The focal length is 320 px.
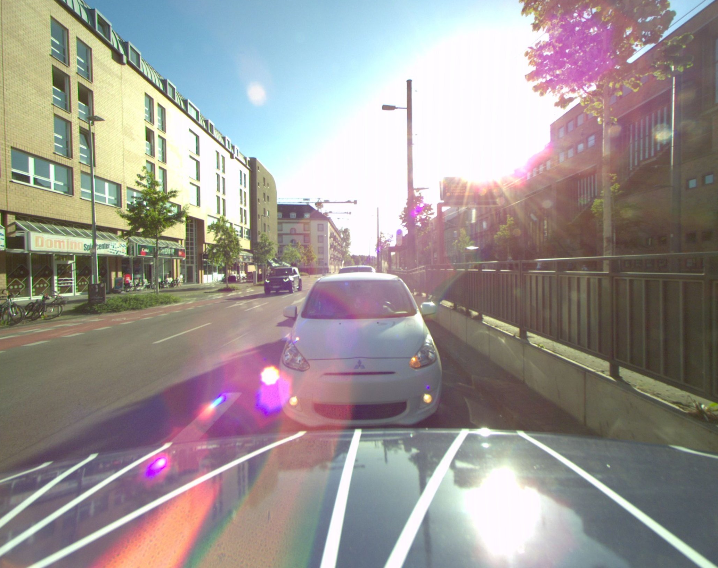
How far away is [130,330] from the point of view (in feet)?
32.6

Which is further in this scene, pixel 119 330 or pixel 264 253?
pixel 264 253

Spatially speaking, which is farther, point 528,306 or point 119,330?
point 119,330

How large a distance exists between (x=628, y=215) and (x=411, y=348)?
19.5 meters

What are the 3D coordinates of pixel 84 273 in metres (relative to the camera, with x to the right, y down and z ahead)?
(-18.27, -0.72, 21.02)

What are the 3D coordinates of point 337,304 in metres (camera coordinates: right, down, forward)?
(-0.34, 0.32, 4.92)

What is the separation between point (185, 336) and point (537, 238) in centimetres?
5545

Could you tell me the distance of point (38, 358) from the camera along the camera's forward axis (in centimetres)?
678

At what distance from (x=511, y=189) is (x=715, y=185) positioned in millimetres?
33771

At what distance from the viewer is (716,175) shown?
23607mm

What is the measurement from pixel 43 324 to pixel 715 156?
41.8m

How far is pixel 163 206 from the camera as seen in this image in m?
17.7

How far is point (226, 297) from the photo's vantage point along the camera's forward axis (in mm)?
22271

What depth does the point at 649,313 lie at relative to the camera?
2.17 meters

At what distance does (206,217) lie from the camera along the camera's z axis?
117ft

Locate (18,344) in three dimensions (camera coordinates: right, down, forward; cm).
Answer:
(-888, 157, 831)

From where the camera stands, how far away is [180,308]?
53.0 feet

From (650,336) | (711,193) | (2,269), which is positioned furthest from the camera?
(711,193)

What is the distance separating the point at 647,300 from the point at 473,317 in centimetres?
346

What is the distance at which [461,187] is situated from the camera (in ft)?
27.7

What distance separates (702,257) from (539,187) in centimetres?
2530

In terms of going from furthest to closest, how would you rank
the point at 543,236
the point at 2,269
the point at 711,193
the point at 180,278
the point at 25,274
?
the point at 543,236 > the point at 180,278 > the point at 711,193 > the point at 25,274 > the point at 2,269

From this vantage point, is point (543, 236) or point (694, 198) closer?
point (694, 198)
